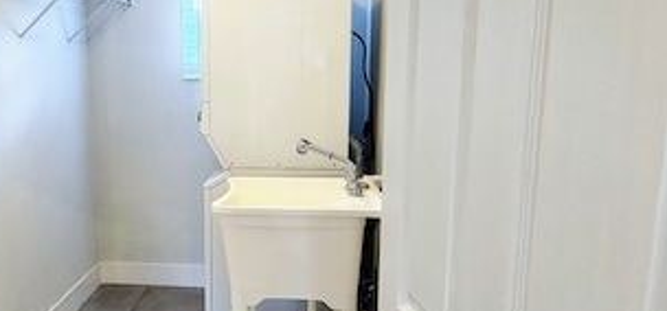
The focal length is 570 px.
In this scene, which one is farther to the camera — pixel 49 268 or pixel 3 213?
pixel 49 268

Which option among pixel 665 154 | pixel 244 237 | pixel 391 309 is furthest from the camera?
pixel 244 237

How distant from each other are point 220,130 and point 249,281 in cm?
85

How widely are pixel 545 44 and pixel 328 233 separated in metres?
1.49

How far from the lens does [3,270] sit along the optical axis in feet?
7.03

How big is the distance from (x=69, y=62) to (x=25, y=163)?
28.8 inches

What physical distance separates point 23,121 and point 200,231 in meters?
1.31

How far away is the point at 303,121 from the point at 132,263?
5.12 feet

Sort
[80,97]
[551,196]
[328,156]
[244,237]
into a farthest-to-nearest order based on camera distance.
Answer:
[80,97]
[328,156]
[244,237]
[551,196]

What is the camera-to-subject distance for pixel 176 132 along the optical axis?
325cm

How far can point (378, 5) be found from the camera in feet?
9.25

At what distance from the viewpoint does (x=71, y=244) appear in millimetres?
2901

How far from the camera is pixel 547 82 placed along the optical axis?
55 centimetres

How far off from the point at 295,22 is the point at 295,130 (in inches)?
18.4

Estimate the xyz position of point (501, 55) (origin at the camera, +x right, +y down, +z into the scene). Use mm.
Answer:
(155, -96, 611)

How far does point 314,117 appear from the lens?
261 centimetres

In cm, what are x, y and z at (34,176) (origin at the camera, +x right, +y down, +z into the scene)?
(-140, 9, 247)

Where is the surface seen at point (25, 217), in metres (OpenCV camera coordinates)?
(-1.39, 0.28, 2.36)

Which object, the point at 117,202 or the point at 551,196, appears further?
the point at 117,202

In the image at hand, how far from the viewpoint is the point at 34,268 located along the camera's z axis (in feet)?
7.98

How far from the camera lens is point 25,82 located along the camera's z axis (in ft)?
7.78

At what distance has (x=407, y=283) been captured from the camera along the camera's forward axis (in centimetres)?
87

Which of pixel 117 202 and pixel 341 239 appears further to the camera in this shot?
pixel 117 202
